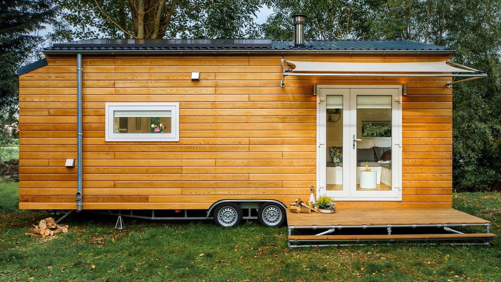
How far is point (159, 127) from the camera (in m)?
5.586
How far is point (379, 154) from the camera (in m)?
5.645
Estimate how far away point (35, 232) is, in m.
5.402
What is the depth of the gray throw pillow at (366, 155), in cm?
564.1
